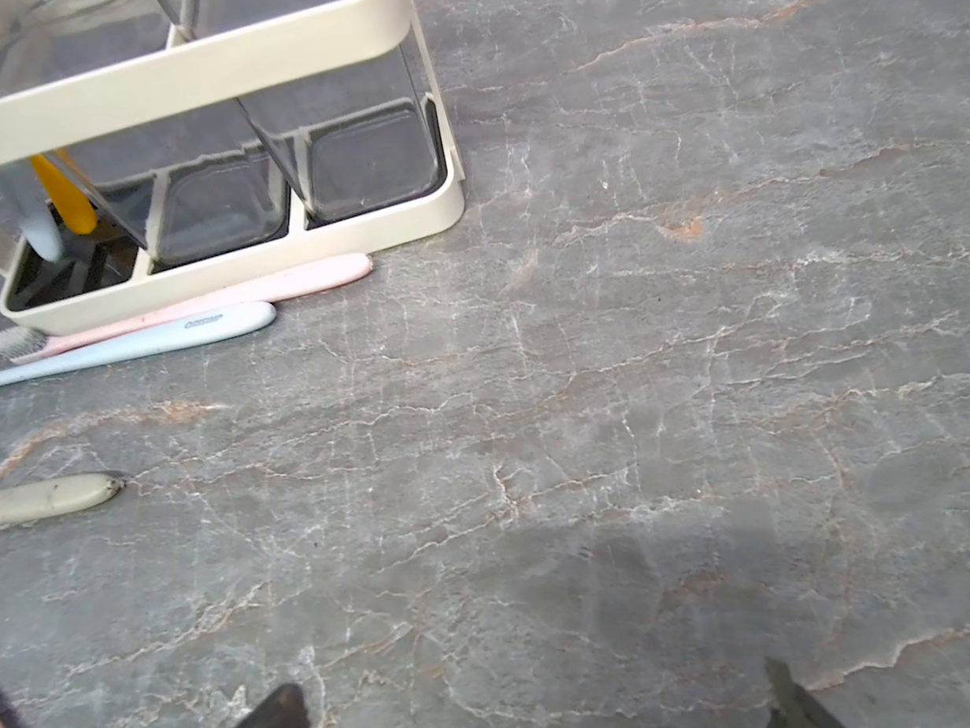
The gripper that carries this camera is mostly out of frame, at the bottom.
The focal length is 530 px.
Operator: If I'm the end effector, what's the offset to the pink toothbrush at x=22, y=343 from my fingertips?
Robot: Left 246 mm; up 4 mm; forward 176 mm
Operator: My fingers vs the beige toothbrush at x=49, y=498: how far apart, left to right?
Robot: Left 200 mm
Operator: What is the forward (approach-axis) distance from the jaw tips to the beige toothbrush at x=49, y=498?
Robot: 116 mm
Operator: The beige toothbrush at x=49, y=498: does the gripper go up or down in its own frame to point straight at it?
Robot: Down
